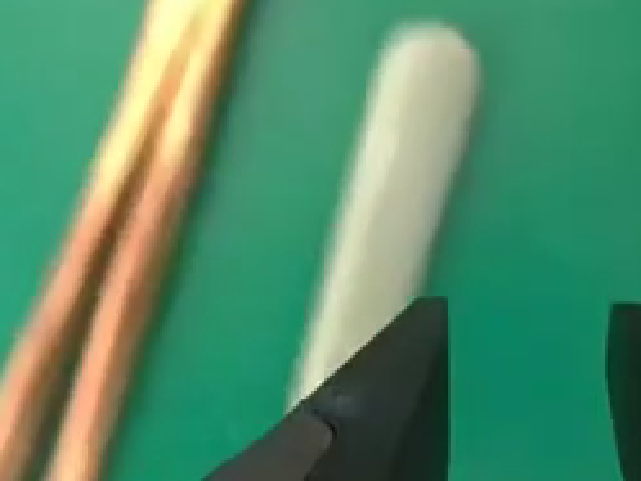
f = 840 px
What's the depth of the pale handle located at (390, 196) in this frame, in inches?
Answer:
6.2 inches
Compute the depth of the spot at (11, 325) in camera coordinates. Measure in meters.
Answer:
0.166 meters
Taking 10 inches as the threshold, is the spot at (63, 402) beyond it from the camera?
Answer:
no
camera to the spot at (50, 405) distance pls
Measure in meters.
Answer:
0.165 meters
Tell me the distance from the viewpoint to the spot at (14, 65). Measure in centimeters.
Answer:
16.8 centimeters
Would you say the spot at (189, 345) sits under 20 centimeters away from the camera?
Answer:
yes
